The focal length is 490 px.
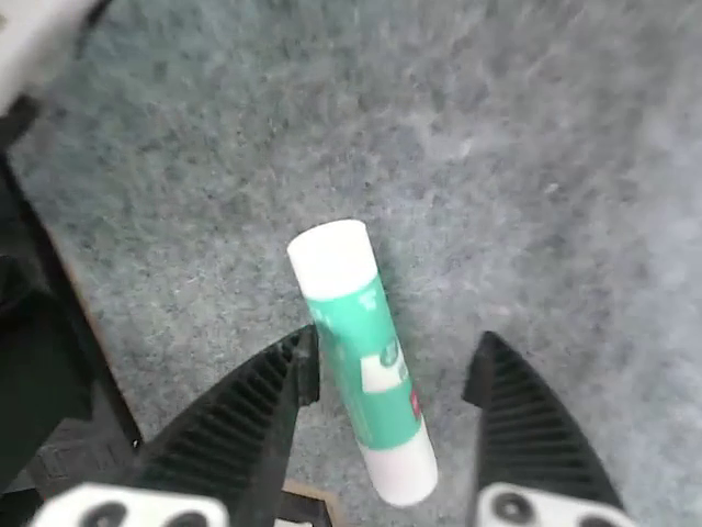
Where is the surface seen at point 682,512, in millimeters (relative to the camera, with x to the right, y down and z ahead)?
(126, 97, 193)

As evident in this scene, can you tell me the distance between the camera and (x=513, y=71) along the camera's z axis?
0.131 meters

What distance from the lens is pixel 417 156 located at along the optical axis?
0.474 feet

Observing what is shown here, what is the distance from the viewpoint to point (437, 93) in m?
0.136

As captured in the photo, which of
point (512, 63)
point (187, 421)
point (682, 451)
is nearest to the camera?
point (187, 421)

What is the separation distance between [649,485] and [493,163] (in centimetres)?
14.2

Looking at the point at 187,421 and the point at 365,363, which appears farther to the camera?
the point at 365,363

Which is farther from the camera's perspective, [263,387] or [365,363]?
[365,363]

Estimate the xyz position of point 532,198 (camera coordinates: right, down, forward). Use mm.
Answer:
(50, -19, 145)

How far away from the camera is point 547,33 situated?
0.125 m

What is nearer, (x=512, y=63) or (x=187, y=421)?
(x=187, y=421)

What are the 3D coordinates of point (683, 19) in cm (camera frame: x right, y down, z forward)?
(7.9, -6.0, 12.0)

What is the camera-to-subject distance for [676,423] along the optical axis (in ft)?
0.571

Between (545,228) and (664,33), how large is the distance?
0.057 meters

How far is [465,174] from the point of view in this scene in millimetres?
145

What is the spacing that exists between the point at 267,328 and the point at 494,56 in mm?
118

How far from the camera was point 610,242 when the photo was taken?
0.487ft

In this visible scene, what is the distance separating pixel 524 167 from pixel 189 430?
0.360 ft

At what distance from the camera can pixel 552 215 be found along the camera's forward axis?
147 mm

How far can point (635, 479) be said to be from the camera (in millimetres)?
188

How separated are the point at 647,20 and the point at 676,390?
4.67 inches

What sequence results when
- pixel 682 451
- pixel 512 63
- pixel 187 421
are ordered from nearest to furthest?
pixel 187 421, pixel 512 63, pixel 682 451
